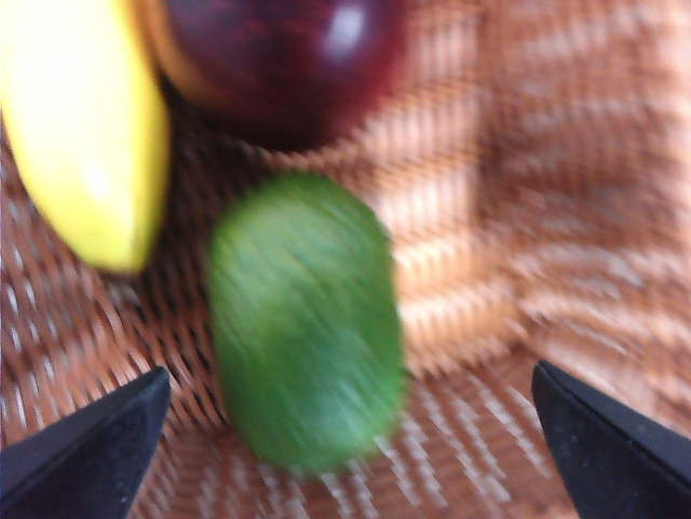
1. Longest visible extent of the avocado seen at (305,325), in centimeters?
around 7.7 cm
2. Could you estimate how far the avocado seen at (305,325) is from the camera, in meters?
around 0.118 m
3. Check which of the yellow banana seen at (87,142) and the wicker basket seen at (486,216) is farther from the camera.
the wicker basket
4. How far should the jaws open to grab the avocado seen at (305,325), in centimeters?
around 4.9 cm
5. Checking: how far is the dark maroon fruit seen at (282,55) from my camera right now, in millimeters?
around 106 mm
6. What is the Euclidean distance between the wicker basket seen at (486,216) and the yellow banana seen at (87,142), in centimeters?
around 13.1 cm
